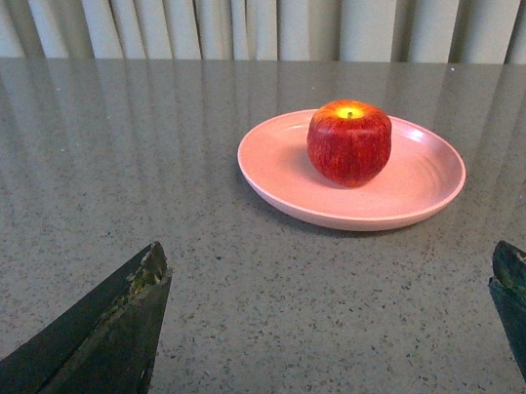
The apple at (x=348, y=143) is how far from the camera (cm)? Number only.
30.4
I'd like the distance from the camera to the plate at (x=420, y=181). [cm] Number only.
34.3
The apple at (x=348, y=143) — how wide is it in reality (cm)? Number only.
7.0
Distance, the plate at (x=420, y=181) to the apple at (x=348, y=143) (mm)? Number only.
86
